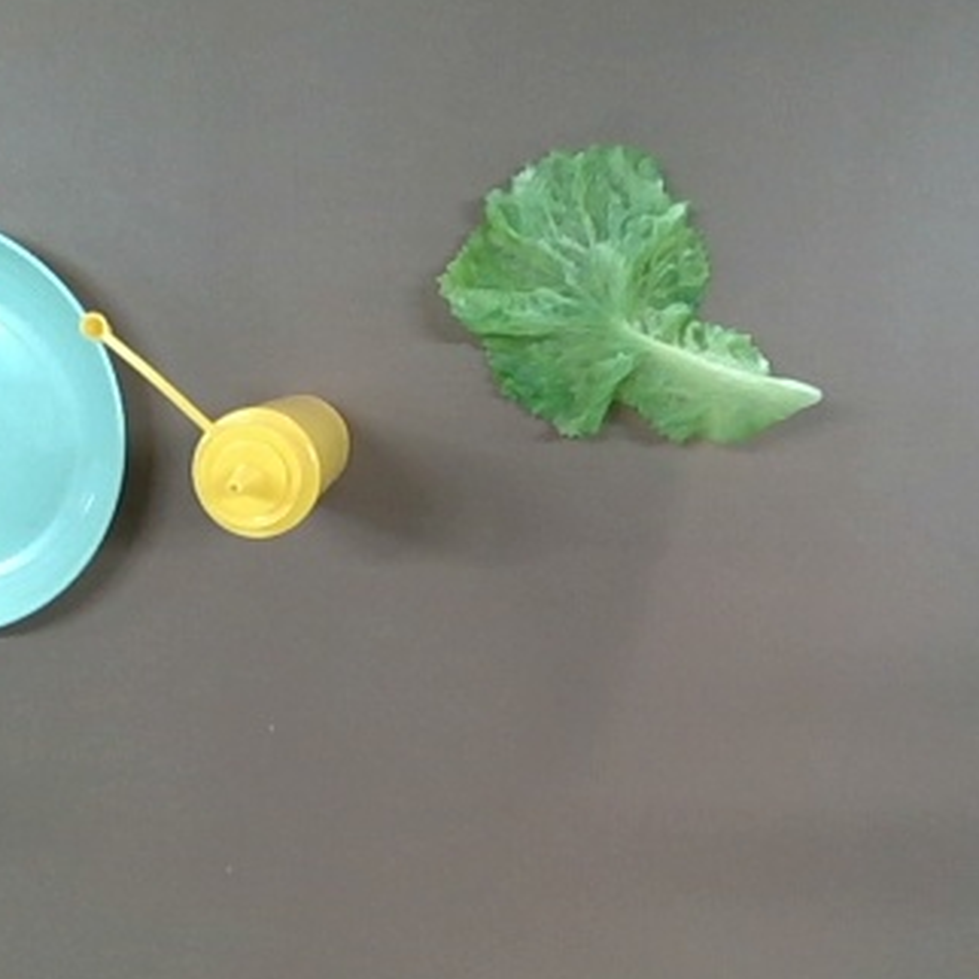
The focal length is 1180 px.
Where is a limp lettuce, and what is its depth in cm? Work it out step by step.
Pixel: (606, 296)
Opposite edges: (510, 181), (694, 438)
Span in the image = √((694 - 510)² + (438 - 181)²) = 316 px
Real span ≈ 14.3 cm
Distance from the camera = focal length × real span / span in the image = 1180 × 14.3 / 316 = 53.4 cm
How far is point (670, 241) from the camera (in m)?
0.528
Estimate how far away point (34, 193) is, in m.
0.547
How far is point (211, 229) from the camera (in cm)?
54.7
